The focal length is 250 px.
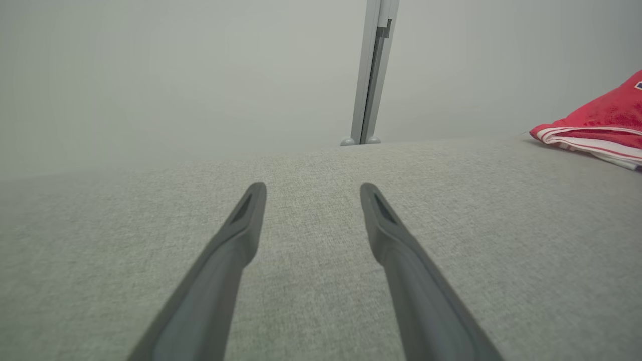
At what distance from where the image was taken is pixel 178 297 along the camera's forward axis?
0.195ft

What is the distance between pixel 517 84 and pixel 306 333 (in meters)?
0.817

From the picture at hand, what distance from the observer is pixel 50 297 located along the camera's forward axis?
0.382 ft

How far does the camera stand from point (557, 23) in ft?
1.865

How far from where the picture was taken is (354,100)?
0.563 metres

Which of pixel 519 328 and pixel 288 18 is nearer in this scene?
pixel 519 328

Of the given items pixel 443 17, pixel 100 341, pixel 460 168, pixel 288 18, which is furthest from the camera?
pixel 443 17

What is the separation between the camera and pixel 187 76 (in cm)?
45.8

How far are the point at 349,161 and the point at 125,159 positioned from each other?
0.511 meters

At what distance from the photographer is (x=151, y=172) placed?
23.5cm

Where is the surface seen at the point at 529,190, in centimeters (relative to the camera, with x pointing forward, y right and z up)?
(20.5, 18.0, -1.3)

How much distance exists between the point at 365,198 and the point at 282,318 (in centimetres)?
6.8

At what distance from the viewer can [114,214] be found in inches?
6.86

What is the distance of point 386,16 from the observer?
1.598ft

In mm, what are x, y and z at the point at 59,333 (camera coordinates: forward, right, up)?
(102, -116, -71)

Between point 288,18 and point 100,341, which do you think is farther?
point 288,18

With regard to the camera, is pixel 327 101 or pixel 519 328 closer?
pixel 519 328

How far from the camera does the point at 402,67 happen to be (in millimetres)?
549

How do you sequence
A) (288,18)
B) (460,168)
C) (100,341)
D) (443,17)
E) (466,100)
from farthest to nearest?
1. (466,100)
2. (443,17)
3. (288,18)
4. (460,168)
5. (100,341)

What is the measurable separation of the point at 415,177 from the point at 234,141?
431 mm

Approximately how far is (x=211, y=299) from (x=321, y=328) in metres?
0.066

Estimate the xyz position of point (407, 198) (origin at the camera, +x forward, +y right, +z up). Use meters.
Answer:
(0.191, 0.069, -0.018)

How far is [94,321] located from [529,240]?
0.245 meters
